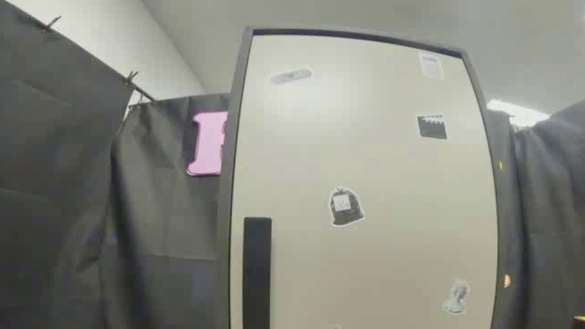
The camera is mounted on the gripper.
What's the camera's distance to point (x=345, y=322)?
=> about 0.281 meters
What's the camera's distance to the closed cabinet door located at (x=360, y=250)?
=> about 0.311 meters
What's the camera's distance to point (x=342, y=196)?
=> about 0.333 meters
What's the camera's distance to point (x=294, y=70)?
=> about 0.395 meters
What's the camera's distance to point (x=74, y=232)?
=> about 0.744 meters
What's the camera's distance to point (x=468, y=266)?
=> about 0.304 meters
